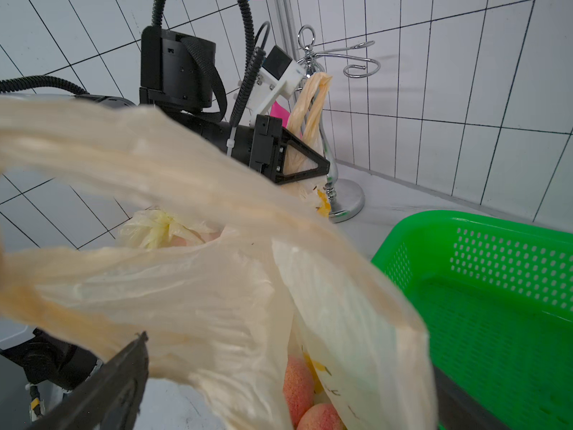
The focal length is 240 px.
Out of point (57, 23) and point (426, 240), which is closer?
point (426, 240)

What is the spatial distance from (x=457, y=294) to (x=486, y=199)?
0.22 m

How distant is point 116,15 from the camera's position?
46.9 centimetres

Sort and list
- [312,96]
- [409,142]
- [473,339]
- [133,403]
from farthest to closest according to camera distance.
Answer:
[409,142] > [473,339] > [312,96] > [133,403]

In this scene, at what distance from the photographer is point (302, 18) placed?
0.65m

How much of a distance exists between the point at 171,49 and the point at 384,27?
456mm

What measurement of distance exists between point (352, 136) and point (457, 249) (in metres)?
0.41

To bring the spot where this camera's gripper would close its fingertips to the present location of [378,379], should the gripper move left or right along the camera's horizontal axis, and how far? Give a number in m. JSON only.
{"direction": "right", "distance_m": 0.044}

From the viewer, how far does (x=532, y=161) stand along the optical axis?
411 mm

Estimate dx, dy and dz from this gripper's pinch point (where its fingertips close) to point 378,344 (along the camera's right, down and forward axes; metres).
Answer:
(0.043, -0.004, 0.002)

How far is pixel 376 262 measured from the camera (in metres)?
0.34

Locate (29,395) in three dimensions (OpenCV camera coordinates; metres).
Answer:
(-0.478, 0.314, 0.404)

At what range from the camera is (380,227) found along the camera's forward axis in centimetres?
52.9

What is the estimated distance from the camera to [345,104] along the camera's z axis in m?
0.66

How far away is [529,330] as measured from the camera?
0.33 metres

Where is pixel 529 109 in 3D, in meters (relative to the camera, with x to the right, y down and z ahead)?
(0.357, -0.145, 0.389)

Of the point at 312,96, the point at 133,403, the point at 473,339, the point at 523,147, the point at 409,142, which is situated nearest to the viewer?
the point at 133,403

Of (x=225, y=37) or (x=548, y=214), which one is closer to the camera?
(x=548, y=214)

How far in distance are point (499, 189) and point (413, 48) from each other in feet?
0.93

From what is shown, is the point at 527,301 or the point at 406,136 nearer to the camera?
the point at 527,301

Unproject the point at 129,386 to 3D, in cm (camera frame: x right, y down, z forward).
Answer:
(-5.5, 5.5, 7.9)

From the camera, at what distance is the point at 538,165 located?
408mm

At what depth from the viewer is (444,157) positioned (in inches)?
20.34

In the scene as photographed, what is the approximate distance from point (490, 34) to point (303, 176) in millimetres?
353

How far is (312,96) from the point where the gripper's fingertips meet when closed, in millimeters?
264

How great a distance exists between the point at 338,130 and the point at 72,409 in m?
0.75

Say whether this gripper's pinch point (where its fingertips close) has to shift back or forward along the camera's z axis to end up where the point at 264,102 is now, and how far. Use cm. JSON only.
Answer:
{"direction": "forward", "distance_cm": 18.4}
